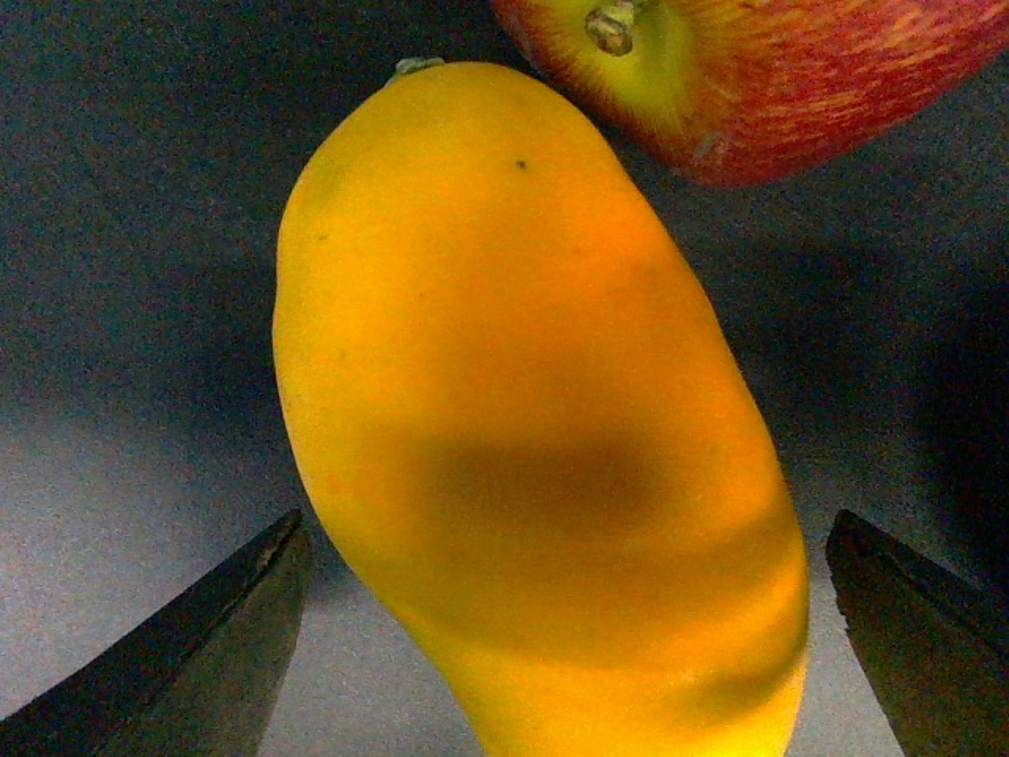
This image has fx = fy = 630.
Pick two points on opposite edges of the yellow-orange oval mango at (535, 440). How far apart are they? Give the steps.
Physical size ≈ 5.7 cm
Opposite edges: (329, 534), (729, 352)
Size in the image = √((729 - 329)² + (534 - 352)²) = 439 px
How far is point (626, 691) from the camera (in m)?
0.072
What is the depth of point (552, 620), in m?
0.072
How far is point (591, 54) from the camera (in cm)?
8.6
